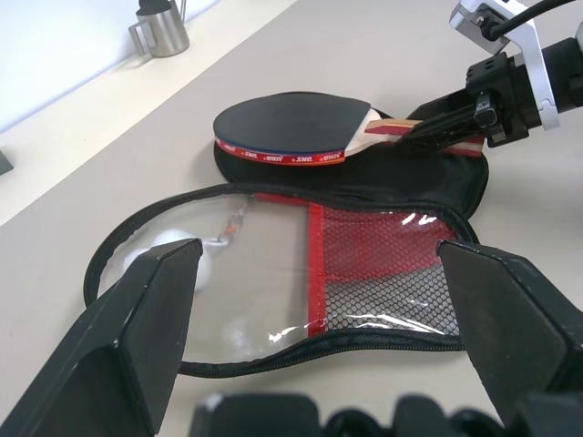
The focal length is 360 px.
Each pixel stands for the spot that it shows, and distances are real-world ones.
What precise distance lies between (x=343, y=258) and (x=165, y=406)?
0.609 feet

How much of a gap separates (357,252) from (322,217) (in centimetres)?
4.1

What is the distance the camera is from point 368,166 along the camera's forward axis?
0.309 m

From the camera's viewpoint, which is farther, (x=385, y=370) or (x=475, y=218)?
(x=475, y=218)

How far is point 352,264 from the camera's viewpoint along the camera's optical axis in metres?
0.244

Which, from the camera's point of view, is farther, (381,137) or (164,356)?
(381,137)

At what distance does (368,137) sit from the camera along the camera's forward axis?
30.3 cm

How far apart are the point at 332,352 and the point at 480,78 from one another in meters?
0.212

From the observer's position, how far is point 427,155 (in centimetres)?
30.4

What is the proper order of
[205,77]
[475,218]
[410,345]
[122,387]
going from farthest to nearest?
[205,77], [475,218], [410,345], [122,387]

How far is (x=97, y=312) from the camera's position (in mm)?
64

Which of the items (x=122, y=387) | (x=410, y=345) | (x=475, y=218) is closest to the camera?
(x=122, y=387)

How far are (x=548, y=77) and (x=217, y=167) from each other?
0.903ft

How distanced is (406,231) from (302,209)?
0.084 m

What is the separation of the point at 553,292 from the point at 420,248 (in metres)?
0.184

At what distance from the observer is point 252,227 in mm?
292

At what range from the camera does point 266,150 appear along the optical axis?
0.998 feet

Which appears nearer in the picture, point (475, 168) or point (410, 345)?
point (410, 345)

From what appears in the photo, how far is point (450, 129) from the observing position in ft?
0.900

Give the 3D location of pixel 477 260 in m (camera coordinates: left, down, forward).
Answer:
(-0.044, 0.009, 0.084)

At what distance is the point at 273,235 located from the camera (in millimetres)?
285

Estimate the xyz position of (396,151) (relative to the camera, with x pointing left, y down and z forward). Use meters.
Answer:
(-0.092, -0.061, 0.311)

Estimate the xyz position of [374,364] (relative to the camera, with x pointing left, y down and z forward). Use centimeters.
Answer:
(-4.7, 8.0, 20.1)
